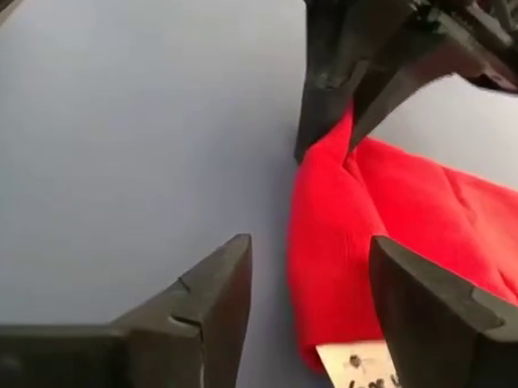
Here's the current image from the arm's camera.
Q: Is the white tag at (359, 364) leftward or rightward of the gripper?
A: right
Q: by how far is the white tag at (359, 364) above or below the gripper axis in the wrist cam image
Measure in cm.
A: 3.2 cm down
Q: How far away does the white tag at (359, 364) sit from the point where this was shot? Measure in cm.
A: 10.9 cm
